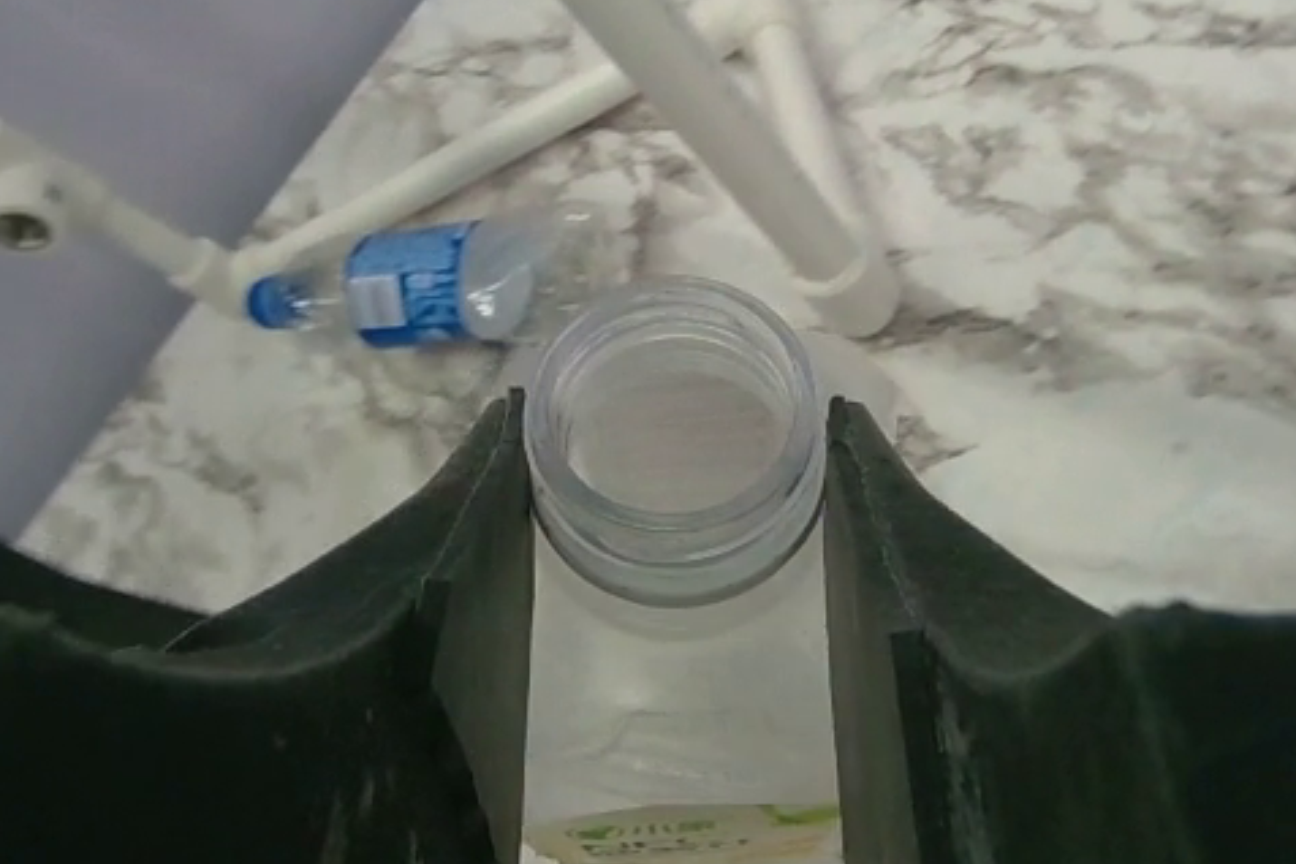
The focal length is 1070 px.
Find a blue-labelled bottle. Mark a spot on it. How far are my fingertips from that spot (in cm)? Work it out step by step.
Where the fingertips would meet: pixel (697, 430), depth: about 14.9 cm
Blue-labelled bottle: pixel (509, 275), depth: about 53.3 cm
Forward = object depth - fingertip depth = 53.3 - 14.9 = 38.4 cm
Right of the fingertips: about -10.9 cm
Down from the fingertips: about -2.7 cm
Total distance = sqrt(forward^2 + right^2 + down^2) = sqrt(38.4^2 + (-10.9)^2 + (-2.7)^2) = 40.0 cm
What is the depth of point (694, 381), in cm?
14.5
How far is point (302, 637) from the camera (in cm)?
7.4
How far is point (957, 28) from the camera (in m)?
0.50
